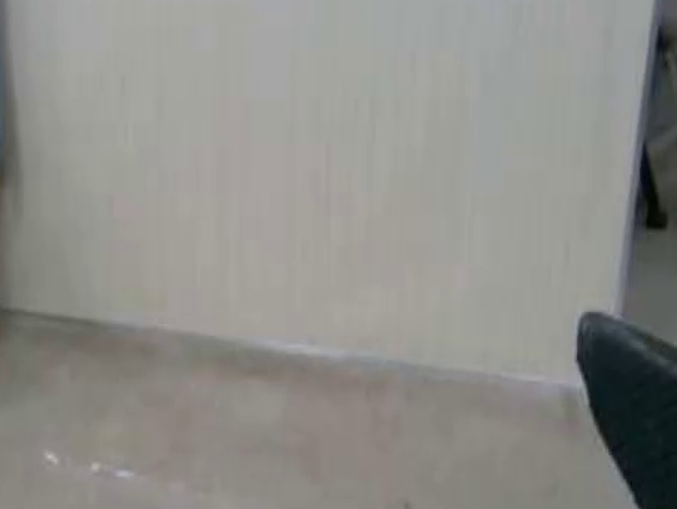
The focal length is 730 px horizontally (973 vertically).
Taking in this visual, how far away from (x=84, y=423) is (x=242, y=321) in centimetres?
38.0

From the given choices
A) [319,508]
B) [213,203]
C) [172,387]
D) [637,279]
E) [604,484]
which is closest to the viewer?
[319,508]

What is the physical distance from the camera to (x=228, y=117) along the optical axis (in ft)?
4.412

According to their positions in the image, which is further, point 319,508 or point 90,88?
point 90,88

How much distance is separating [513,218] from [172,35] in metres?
0.651

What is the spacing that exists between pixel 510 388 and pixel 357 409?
0.951ft

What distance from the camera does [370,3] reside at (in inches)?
50.50

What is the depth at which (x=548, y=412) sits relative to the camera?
49.95 inches

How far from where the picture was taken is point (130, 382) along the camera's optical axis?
125.2cm

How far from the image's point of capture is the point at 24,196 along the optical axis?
4.672 ft

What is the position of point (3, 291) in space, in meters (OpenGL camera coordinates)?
(-0.719, -0.056, -1.472)

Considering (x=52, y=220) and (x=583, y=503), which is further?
(x=52, y=220)

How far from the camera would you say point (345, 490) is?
102.2 centimetres

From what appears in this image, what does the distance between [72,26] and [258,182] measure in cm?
42.0

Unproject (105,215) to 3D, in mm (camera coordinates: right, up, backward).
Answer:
(-467, 60, -1411)

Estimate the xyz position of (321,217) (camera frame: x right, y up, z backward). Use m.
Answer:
(-0.037, 0.049, -1.359)

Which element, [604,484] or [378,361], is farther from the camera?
[378,361]

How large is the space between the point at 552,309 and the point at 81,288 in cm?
90.3

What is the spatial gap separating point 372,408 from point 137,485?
427 millimetres

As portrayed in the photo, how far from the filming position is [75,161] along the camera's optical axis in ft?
4.581

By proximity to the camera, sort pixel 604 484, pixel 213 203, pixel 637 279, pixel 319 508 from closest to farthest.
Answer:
pixel 319 508 < pixel 604 484 < pixel 213 203 < pixel 637 279

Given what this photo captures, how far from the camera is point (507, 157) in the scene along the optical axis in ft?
4.278

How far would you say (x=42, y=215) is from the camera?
1428 millimetres
